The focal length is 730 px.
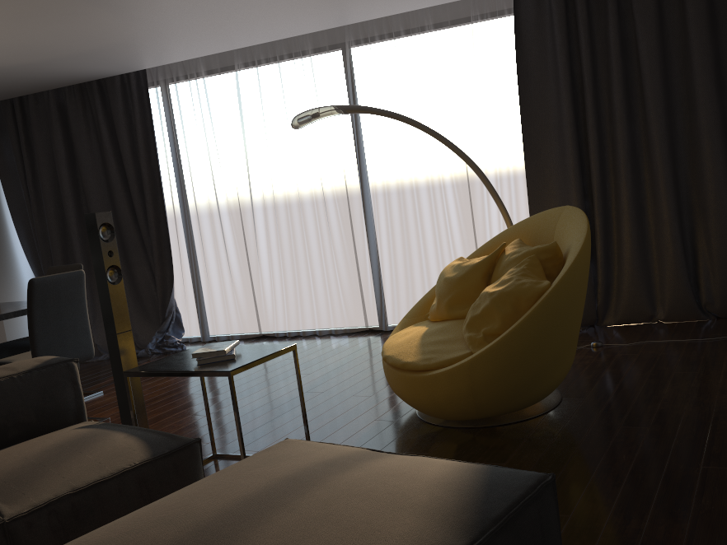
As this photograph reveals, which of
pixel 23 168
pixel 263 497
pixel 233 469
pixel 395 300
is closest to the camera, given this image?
pixel 263 497

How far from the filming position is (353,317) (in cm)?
646

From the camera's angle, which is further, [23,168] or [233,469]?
[23,168]

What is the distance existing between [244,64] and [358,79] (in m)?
1.12

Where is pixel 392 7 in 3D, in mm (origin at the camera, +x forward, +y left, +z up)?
(5177, -212, 1893)

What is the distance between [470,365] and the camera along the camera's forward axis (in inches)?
124

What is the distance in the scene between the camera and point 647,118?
4.85 meters

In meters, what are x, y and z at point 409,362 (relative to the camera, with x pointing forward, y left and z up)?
(3.50, -0.22, -0.44)

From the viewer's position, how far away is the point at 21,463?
2.58 meters

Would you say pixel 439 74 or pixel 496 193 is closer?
pixel 496 193

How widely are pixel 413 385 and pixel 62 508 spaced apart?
5.23 ft

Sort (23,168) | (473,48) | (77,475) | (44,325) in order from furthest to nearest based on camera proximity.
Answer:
1. (23,168)
2. (473,48)
3. (44,325)
4. (77,475)

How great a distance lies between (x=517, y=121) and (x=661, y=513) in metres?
3.80

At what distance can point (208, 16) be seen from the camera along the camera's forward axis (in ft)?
16.2

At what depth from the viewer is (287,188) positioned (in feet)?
21.4

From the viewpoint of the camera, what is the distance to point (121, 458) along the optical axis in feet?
8.52

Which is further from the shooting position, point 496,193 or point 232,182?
point 232,182

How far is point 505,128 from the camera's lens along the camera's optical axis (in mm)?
5678

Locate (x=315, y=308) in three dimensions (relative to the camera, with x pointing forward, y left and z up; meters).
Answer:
(6.59, 0.43, -0.32)

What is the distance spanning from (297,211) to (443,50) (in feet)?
6.30

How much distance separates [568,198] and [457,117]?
3.98 feet

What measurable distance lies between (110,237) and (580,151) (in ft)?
10.7

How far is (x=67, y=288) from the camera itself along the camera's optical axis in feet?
14.8
